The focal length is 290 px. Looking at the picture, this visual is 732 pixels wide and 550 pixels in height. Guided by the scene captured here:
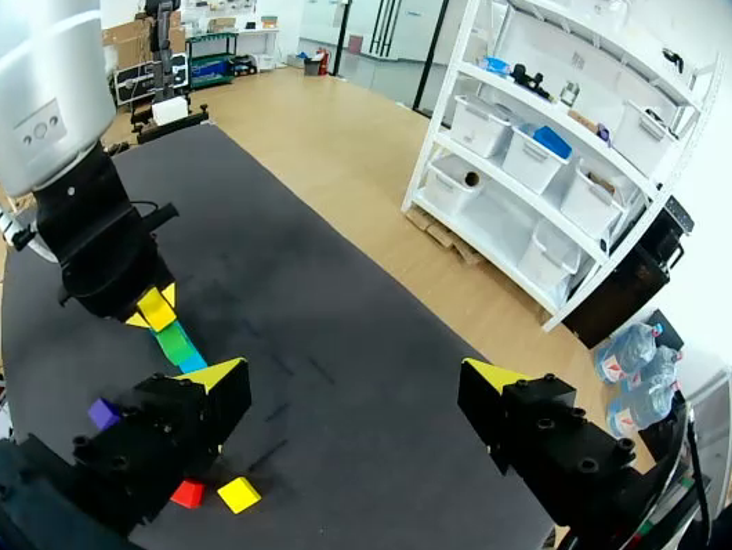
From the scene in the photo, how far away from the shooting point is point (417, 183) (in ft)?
5.221

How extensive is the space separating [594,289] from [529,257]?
1.370 ft

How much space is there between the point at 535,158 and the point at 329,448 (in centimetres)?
128.8

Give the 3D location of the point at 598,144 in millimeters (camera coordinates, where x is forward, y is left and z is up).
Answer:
(794, -926, 503)

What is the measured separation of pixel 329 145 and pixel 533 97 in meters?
1.570

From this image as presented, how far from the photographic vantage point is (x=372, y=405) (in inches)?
12.82

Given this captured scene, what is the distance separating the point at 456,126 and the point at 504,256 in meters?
0.715

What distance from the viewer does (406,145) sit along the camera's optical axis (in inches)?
92.88

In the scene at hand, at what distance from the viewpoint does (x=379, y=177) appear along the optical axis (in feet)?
6.393

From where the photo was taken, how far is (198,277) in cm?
38.3

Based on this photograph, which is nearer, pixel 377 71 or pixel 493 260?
pixel 493 260

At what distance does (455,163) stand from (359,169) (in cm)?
72.8

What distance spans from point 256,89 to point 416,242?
8.811 feet

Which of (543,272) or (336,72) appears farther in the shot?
(336,72)

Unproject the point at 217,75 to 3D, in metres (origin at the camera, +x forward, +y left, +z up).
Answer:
(2.467, 1.726, 2.286)

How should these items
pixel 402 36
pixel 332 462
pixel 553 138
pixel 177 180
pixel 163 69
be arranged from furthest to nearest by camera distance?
pixel 402 36 → pixel 163 69 → pixel 553 138 → pixel 177 180 → pixel 332 462

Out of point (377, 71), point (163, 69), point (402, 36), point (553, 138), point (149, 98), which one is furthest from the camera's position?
point (377, 71)

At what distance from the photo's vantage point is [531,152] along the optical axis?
104.1cm

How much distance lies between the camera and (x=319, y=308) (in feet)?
1.299

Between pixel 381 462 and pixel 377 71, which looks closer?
pixel 381 462

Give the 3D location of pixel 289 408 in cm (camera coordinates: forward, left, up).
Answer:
(30.3, 8.7, -15.4)

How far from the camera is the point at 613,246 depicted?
42.62 inches

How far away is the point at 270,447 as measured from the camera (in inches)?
10.60
